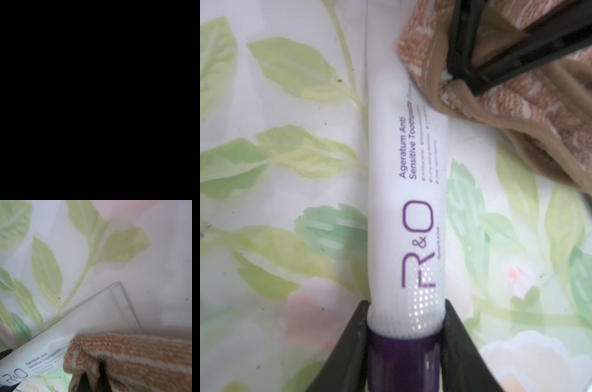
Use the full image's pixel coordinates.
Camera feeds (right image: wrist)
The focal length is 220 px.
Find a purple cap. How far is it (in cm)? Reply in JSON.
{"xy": [404, 360], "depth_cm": 7.2}
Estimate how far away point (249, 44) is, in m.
0.099
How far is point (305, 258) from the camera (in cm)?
9.5
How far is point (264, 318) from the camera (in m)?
0.090
